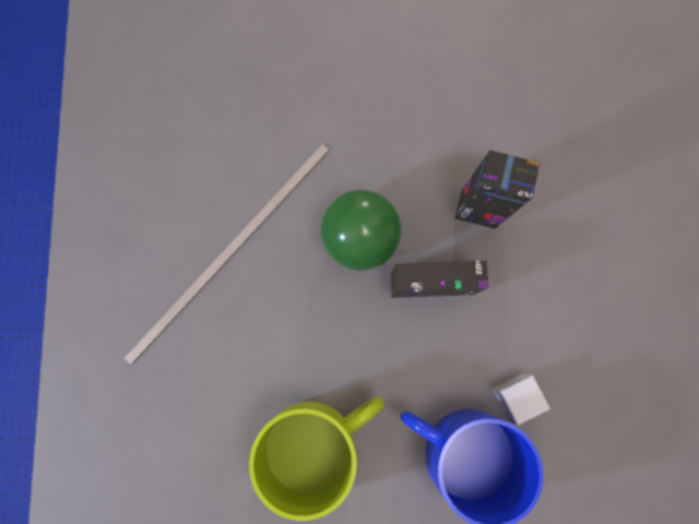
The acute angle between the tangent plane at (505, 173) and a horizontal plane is 0°.
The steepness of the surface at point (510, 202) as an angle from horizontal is 90°.
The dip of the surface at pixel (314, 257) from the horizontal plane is 0°.
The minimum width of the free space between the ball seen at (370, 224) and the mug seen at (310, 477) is 4 inches.
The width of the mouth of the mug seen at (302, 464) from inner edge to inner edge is 3 inches.
